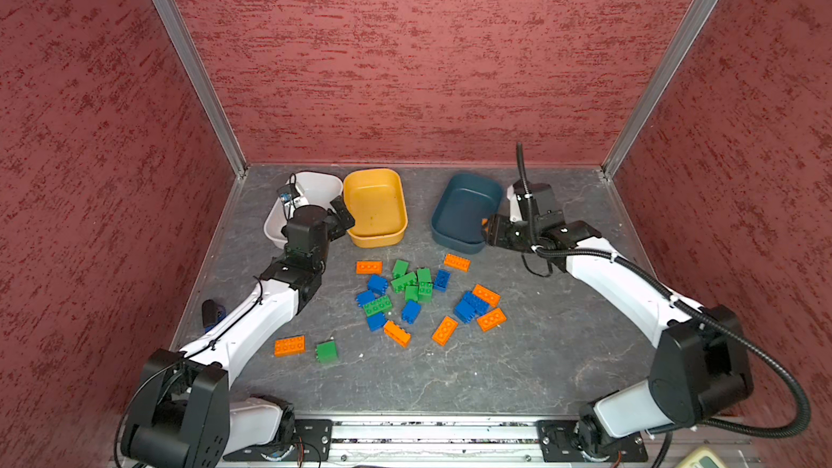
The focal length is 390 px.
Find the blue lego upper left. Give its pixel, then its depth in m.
(376, 283), 0.959 m
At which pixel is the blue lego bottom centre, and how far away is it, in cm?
(410, 311), 93.1 cm
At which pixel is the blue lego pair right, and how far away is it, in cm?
(469, 306), 91.3 cm
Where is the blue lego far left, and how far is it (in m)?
(365, 297), 0.940 m
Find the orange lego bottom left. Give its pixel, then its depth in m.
(395, 332), 0.872 m
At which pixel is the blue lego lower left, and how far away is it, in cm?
(374, 323), 90.9 cm
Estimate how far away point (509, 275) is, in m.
0.994
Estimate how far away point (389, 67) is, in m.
0.996
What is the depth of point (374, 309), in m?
0.914
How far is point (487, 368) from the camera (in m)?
0.847
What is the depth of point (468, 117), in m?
1.124
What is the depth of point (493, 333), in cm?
89.9
